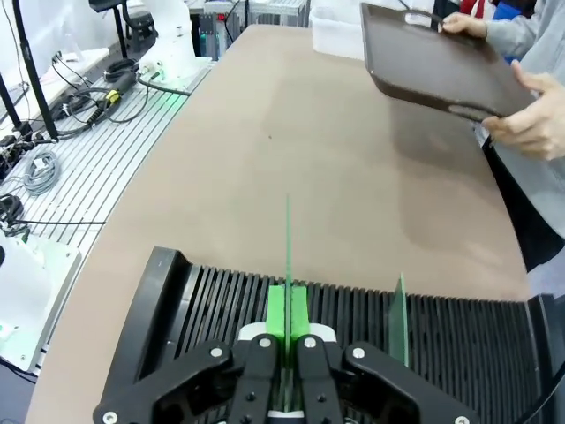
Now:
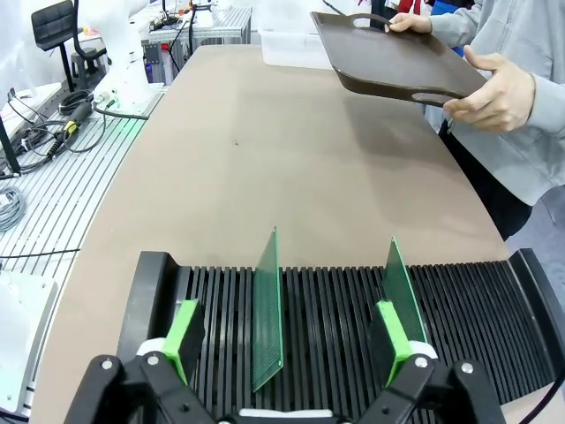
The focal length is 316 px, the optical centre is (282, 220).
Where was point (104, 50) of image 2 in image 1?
[152, 22]
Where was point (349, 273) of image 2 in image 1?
[356, 295]
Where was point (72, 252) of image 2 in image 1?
[99, 224]
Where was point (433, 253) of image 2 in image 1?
[450, 281]
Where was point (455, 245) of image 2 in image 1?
[476, 275]
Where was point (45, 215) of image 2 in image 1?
[78, 183]
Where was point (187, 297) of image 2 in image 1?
[193, 295]
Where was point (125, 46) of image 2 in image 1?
[173, 20]
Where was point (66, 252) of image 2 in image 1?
[93, 223]
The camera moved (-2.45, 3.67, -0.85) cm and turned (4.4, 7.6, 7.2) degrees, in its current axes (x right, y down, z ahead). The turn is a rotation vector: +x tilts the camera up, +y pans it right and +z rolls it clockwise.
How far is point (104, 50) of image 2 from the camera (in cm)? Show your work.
Match in image 1: (152, 22)
Lens distortion: too large to triangulate
Estimated depth ≈ 82.3 cm
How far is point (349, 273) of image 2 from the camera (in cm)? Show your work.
Match in image 1: (356, 295)
Lens distortion: small
Corrected for the turn = (356, 295) rotated by (-4.4, -7.6, -7.2) degrees = (324, 312)
Shift in y = 312 - 273 = 39 px
Pixels from centre = 312 - 220 = 92 px
Depth = (focal length · move down - pixels from centre · move ahead) / shift = (316 · 3.67 - 92 · (-0.85)) / 39 = (1159.72 - (-78.2)) / 39 = 1237.92 / 39 = 31.7 cm
